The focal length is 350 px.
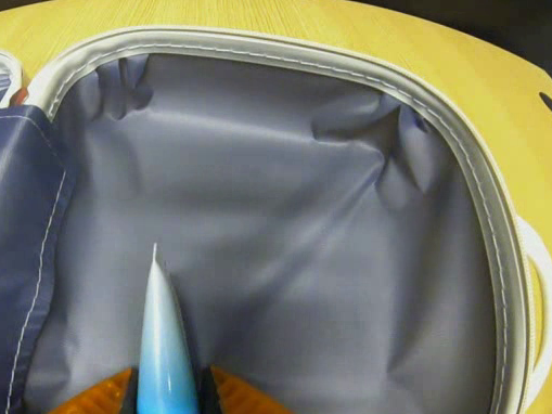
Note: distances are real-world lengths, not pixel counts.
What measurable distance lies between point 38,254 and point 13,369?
56 mm

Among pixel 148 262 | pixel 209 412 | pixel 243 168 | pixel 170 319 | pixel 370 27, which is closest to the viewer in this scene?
pixel 209 412

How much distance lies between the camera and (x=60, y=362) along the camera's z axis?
117mm

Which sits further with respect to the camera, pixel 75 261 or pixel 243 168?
pixel 243 168

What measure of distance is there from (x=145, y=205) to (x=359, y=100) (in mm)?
133

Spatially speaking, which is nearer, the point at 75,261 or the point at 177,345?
the point at 177,345

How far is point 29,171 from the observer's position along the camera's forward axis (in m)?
0.111

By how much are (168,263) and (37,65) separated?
0.794 ft

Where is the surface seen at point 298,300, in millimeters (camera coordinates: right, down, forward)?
(13, 51, 165)

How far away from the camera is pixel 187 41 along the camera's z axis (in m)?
0.151

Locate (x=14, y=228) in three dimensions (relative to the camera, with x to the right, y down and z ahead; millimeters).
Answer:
(-96, 8, 102)

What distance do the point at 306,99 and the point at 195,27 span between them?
0.072 metres

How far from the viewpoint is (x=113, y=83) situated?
16.1 centimetres

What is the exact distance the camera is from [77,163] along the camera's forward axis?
0.490ft

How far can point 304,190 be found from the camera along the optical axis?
0.191m

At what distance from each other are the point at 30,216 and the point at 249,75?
13.1cm

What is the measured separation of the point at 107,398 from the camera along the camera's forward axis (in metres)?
0.098

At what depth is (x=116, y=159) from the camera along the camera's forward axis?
0.569 ft

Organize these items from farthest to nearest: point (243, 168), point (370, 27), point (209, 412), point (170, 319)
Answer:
point (370, 27) > point (243, 168) > point (170, 319) > point (209, 412)

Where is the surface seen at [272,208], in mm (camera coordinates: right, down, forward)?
(-2, 1, 182)

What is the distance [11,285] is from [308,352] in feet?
0.443

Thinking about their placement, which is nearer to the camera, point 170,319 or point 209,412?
point 209,412

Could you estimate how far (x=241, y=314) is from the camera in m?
0.155
